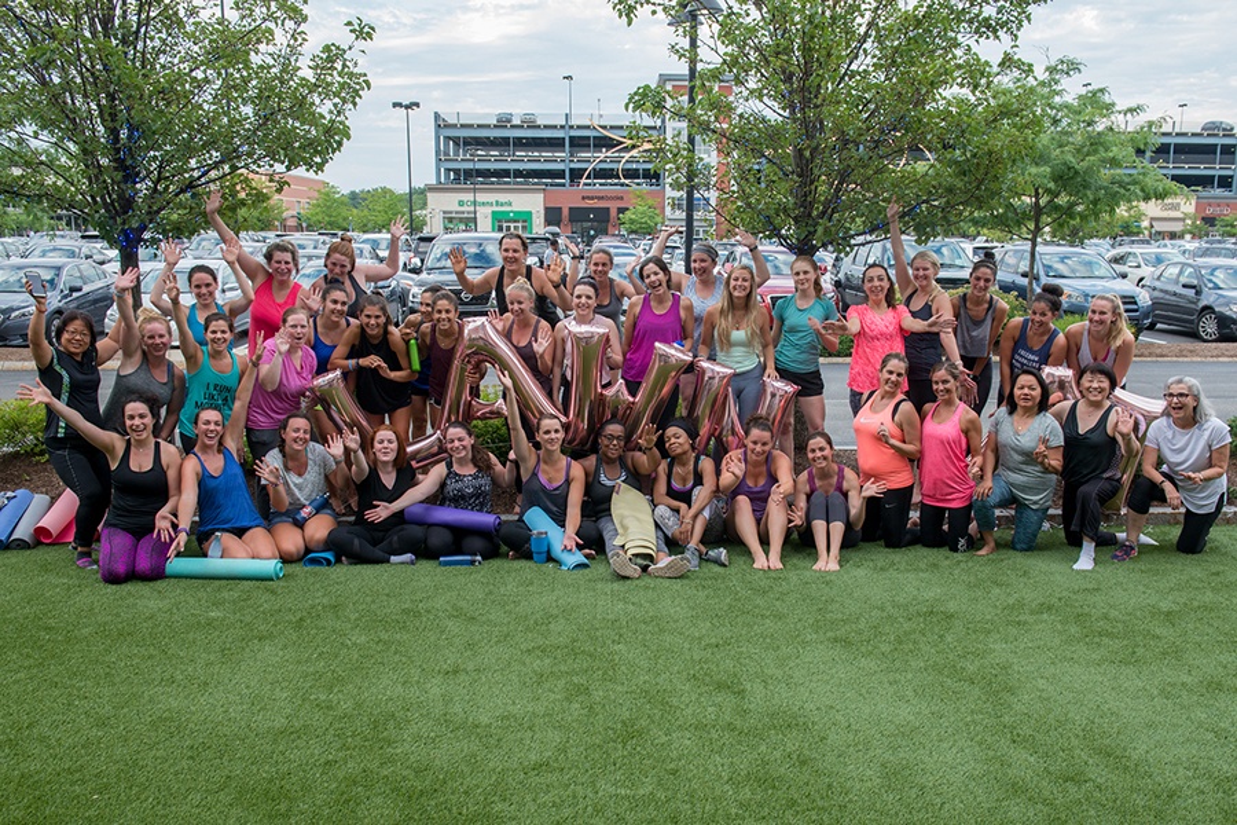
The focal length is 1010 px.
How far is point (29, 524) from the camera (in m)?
6.883
